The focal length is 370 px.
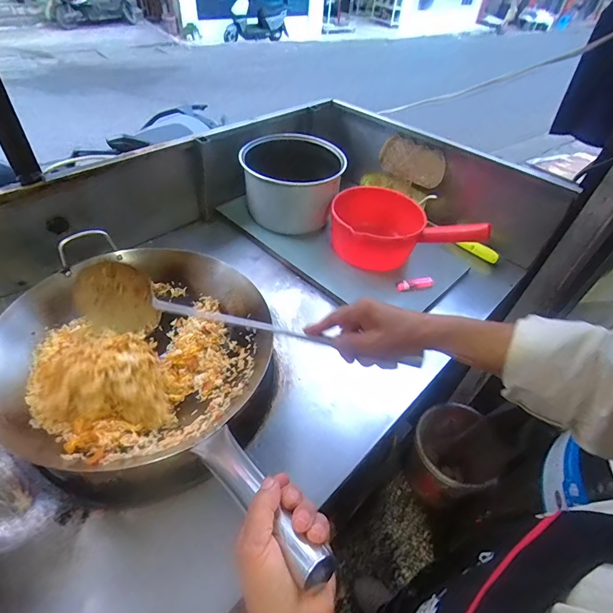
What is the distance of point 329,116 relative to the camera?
0.89 metres

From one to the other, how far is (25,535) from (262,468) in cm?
27.8

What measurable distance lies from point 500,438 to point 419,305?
72.7cm

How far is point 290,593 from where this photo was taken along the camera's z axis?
0.26 meters

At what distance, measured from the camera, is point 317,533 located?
0.28 meters

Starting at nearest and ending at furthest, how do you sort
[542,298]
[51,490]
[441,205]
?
[51,490] → [441,205] → [542,298]

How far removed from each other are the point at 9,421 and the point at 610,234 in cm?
107.7

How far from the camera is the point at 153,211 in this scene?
0.81 meters

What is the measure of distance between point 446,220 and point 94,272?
2.574ft

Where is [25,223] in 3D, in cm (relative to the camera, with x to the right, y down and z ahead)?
(-50.3, -14.8, 65.5)

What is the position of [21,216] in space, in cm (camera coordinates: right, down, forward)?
(-50.4, -15.9, 64.7)

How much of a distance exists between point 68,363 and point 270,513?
1.127 feet

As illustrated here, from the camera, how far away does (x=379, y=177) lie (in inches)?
36.77

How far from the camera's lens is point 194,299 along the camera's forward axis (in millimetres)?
637

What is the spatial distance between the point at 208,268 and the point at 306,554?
44.6 cm

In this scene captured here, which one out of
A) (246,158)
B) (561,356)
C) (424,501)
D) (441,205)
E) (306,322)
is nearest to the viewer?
(561,356)

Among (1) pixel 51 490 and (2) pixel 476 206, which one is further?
(2) pixel 476 206

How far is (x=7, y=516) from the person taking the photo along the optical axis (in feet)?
1.43

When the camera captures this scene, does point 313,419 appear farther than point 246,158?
No

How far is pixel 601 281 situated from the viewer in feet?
2.64

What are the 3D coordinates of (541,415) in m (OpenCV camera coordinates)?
(0.244, 0.113, 0.380)

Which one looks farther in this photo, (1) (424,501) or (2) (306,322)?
(1) (424,501)

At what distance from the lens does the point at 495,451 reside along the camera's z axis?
1198 millimetres
